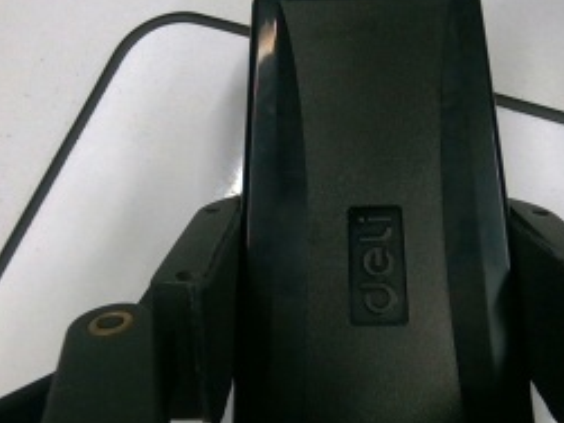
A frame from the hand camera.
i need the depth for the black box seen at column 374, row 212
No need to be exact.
Approx. 8 centimetres
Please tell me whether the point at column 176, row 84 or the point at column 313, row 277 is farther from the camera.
The point at column 176, row 84
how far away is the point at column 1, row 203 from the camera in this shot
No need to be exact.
Approx. 15 centimetres
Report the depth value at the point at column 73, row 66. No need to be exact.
Approx. 16 centimetres
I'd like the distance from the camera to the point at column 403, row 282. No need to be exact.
Approx. 8 centimetres
